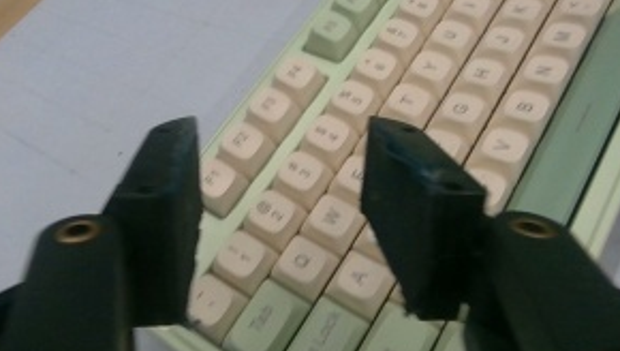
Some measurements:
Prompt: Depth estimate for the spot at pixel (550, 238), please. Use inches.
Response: 3.1 in

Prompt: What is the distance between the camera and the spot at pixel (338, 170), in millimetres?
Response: 175 mm

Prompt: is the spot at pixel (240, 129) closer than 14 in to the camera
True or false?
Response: True

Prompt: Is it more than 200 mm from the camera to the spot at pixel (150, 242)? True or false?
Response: False

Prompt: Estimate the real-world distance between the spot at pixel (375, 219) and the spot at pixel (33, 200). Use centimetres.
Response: 20.3 cm

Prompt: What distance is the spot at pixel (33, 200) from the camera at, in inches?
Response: 9.0 in

